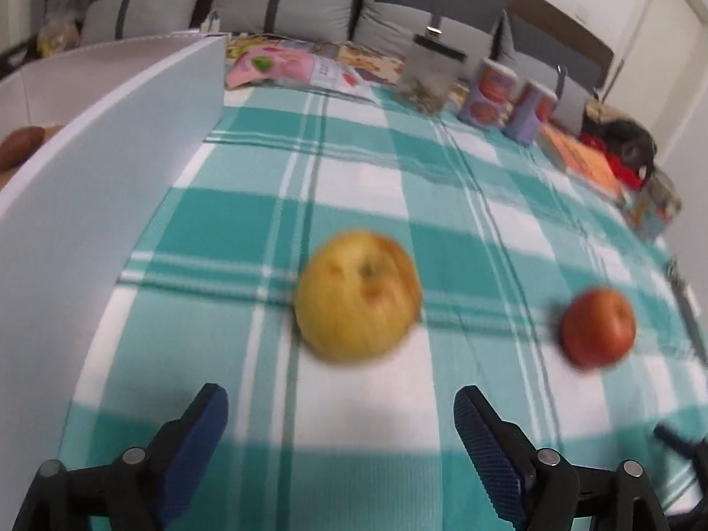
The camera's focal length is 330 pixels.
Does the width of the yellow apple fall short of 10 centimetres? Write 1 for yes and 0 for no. 1
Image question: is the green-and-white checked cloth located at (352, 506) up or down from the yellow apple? Down.
